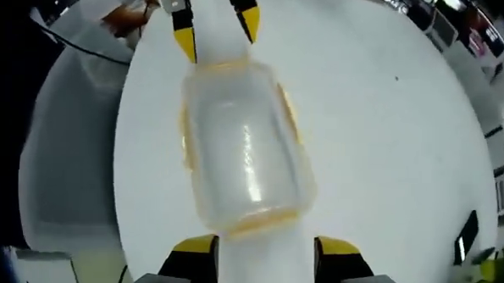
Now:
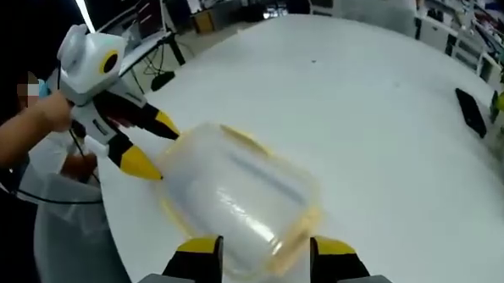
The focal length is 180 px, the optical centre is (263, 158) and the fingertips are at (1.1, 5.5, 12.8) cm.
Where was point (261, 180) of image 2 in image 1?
[283, 157]
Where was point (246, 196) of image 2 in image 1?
[263, 159]
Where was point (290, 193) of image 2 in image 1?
[295, 185]
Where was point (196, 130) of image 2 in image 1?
[257, 66]
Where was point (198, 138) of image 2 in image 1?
[255, 74]
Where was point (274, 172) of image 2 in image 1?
[294, 158]
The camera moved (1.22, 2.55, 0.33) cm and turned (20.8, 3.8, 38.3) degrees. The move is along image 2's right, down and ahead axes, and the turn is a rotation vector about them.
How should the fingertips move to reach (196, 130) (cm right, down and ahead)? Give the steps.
Same point in image 1: (257, 66)
Lens distortion: too large to triangulate
Estimated depth ≈ 31.2 cm
Right of the camera ≈ -12.3 cm
Down from the camera ≈ -5.1 cm
Offset = (right, down, depth) - fingertips = (-12.3, -5.1, 31.2) - (1.1, 5.5, 12.8) = (-13.4, -10.6, 18.4) cm
Between the fingers? no
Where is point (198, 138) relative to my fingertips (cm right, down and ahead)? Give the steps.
Same point in image 1: (255, 74)
Lens distortion: too large to triangulate
Estimated depth ≈ 29.4 cm
Right of the camera ≈ -11.1 cm
Down from the camera ≈ -3.5 cm
Offset = (right, down, depth) - fingertips = (-11.1, -3.5, 29.4) - (1.1, 5.5, 12.8) = (-12.2, -9.0, 16.6) cm
Between the fingers? no
